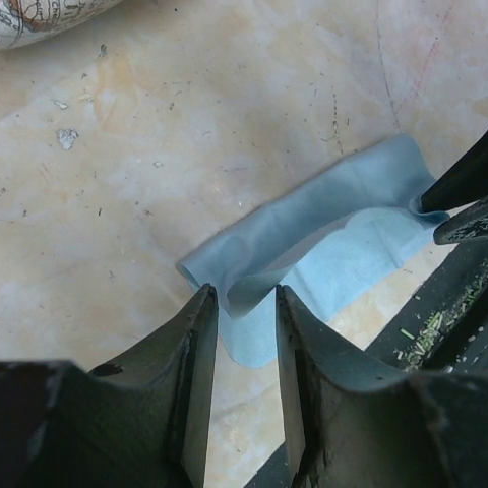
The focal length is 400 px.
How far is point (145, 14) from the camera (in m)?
0.183
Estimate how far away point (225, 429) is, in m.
0.174
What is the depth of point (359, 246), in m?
0.202
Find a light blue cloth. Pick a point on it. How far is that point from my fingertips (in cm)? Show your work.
Where the fingertips would meet: at (246, 295), depth: about 14.9 cm
Light blue cloth: at (327, 239), depth: about 19.6 cm
Ahead = object depth - fingertip depth = 19.6 - 14.9 = 4.7 cm
Right of the fingertips: about 4.0 cm
Down from the fingertips: about -2.2 cm
Total distance = sqrt(ahead^2 + right^2 + down^2) = sqrt(4.7^2 + 4.0^2 + (-2.2)^2) = 6.6 cm
